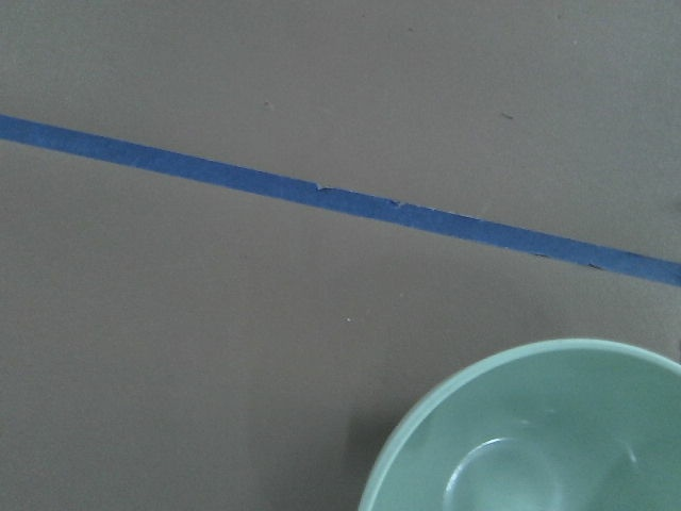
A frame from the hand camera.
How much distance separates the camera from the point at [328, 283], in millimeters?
199 millimeters
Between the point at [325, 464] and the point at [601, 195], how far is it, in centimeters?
16.0 centimeters
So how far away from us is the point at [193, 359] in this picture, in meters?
0.192 meters
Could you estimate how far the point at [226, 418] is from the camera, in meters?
0.190 meters
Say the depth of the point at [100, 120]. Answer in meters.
0.201 meters
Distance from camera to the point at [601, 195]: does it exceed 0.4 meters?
no
